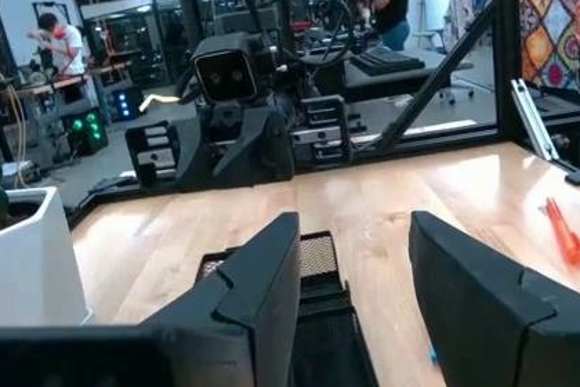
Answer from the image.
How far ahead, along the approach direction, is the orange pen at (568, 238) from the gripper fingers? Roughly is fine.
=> About 28cm along the axis.
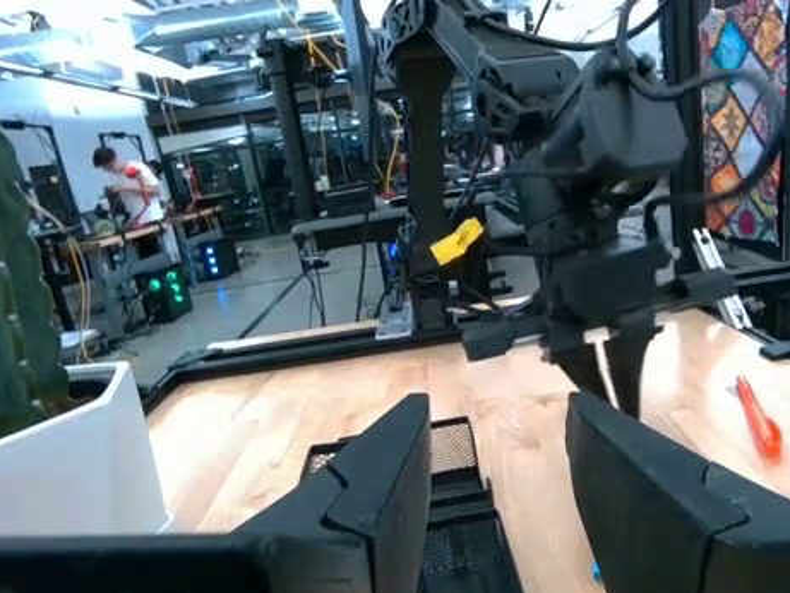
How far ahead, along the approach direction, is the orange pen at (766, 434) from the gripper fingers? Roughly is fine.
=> About 27cm along the axis.
